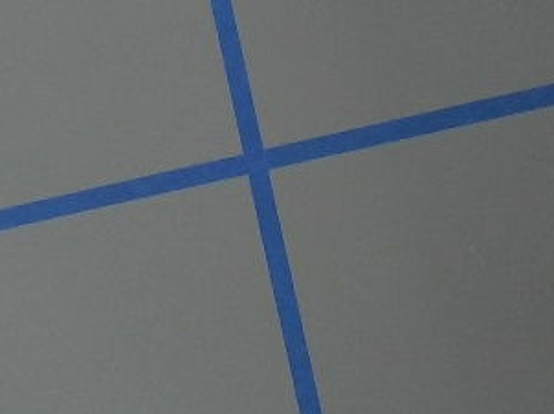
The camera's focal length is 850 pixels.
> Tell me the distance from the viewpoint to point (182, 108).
43.6 centimetres
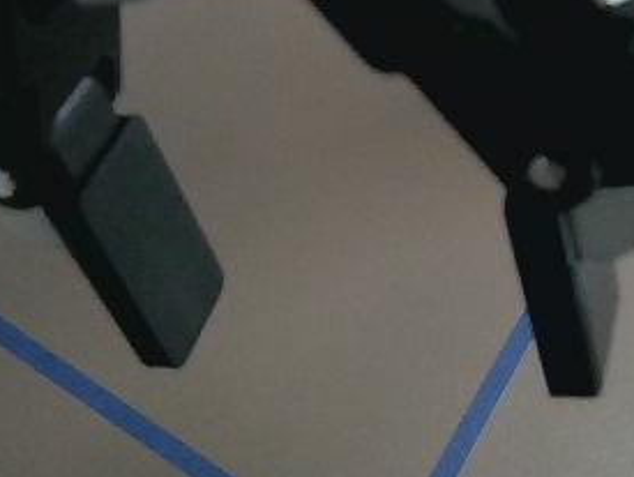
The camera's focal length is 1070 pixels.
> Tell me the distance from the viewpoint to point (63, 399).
41.8 centimetres
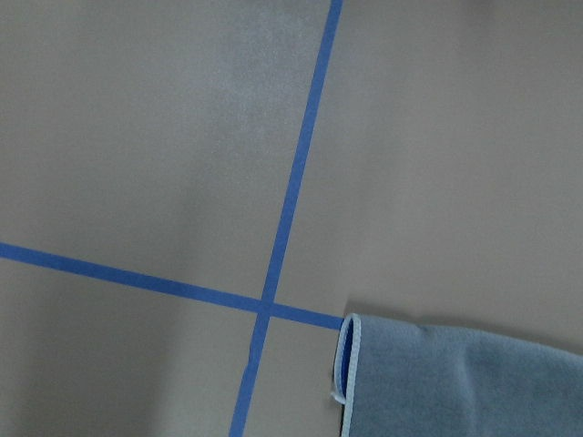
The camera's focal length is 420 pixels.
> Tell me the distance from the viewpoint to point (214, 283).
31.6 centimetres
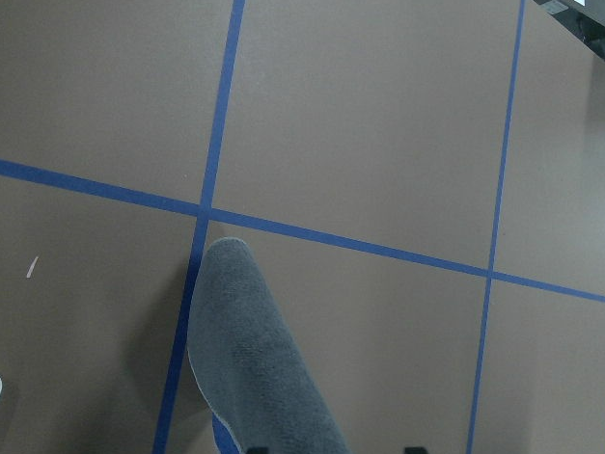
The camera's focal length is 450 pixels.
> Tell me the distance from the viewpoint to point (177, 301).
35.7 centimetres
